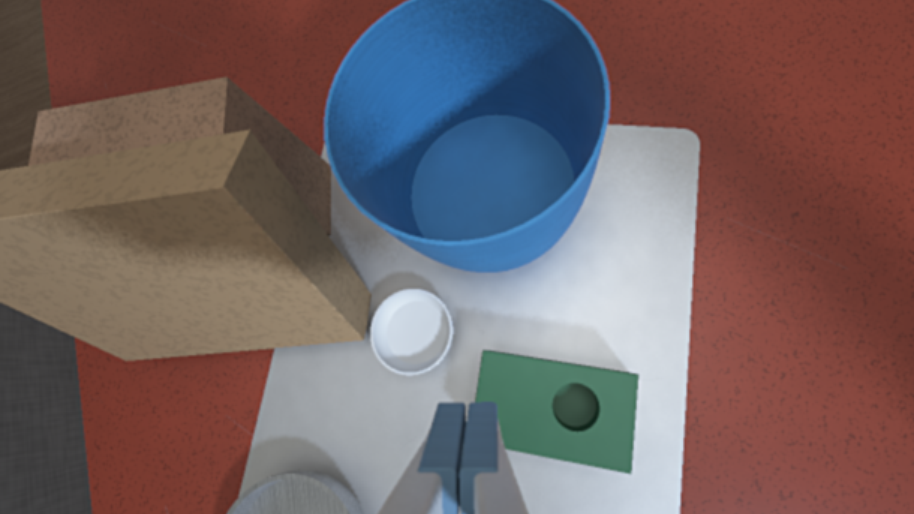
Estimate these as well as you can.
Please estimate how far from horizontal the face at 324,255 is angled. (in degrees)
90°.
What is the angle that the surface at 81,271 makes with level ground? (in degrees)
67°.
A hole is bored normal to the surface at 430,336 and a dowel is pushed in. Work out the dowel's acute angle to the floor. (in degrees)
90°.
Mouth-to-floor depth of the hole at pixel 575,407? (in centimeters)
2 cm.
